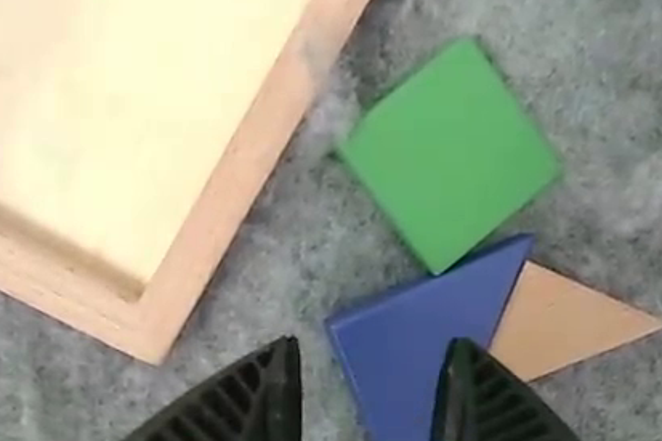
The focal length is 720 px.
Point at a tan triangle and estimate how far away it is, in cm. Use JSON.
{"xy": [558, 323], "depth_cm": 15.6}
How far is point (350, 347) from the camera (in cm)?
15.2
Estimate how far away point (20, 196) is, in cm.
14.8
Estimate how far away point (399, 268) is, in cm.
16.1
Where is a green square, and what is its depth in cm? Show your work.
Location: (452, 157)
Edges: (384, 209), (516, 100)
Size in the image = √((516 − 384)² + (209 − 100)²) = 171 px
Actual size ≈ 3.6 cm
Distance = focal length × actual size / size in the image = 720 × 3.6 / 171 = 15.2 cm
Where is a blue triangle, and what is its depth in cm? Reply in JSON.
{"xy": [391, 339], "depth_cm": 15.3}
